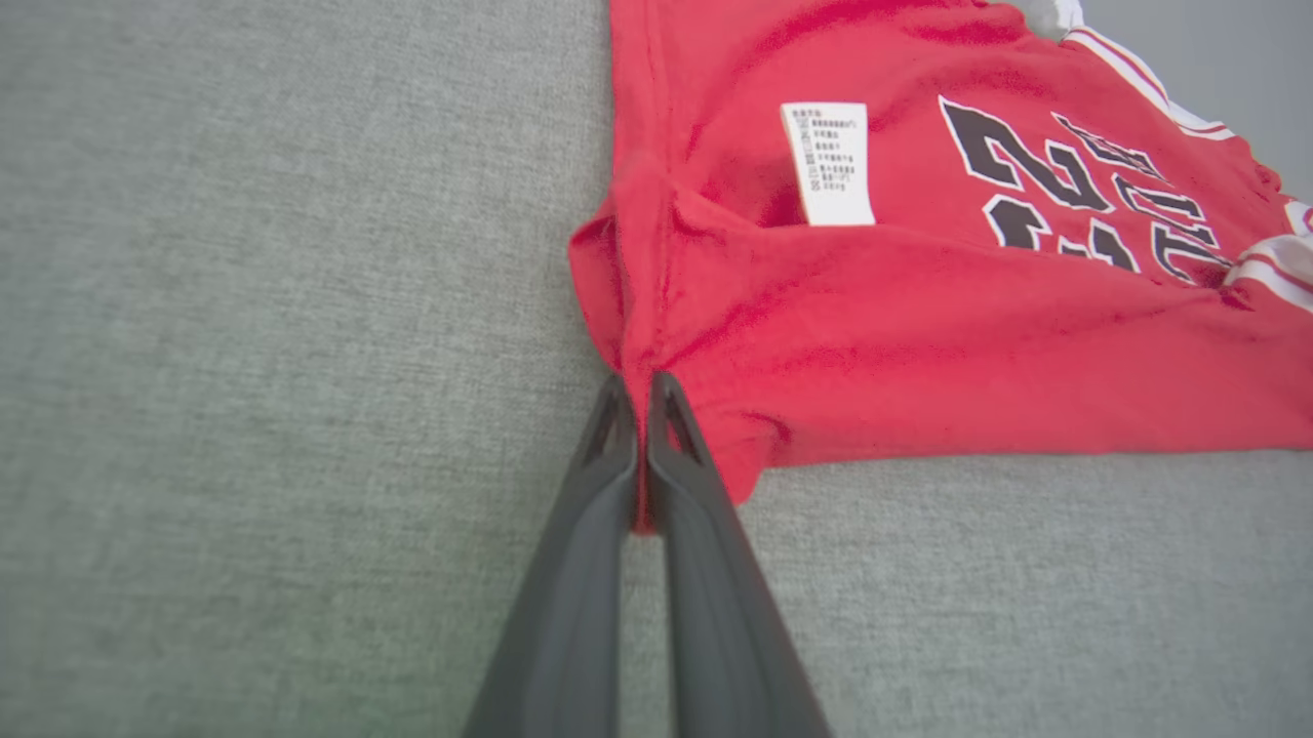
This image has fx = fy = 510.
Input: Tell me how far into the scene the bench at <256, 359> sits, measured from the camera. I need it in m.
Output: 0.098 m
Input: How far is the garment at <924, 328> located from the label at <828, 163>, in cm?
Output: 5.4 cm
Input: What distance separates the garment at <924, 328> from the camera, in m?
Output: 0.144 m
